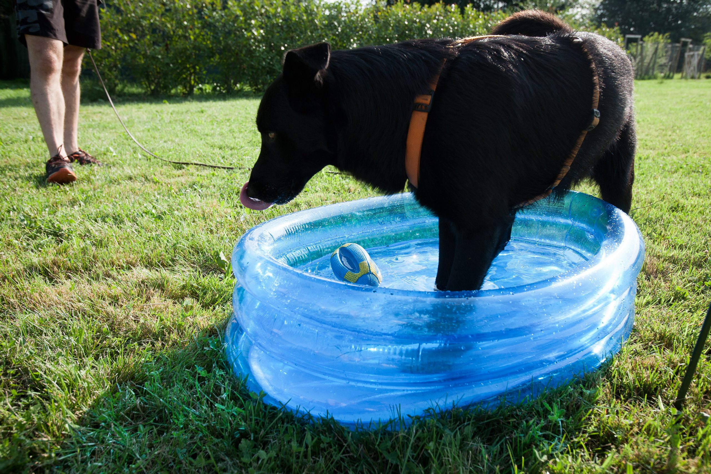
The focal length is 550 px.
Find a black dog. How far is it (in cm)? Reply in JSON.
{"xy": [464, 130], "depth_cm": 111.3}
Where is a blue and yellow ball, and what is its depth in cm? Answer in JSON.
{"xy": [355, 266], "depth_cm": 143.3}
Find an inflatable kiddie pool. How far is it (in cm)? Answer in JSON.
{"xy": [422, 323], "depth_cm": 100.9}
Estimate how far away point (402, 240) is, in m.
1.93
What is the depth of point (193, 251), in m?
1.64
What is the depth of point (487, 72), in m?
1.16
